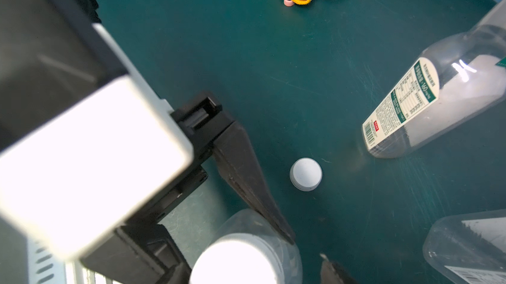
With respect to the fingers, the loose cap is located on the right.
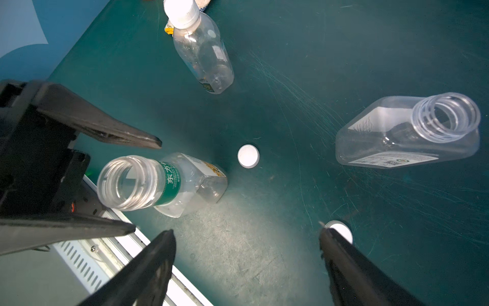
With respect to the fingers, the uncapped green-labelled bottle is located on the left.
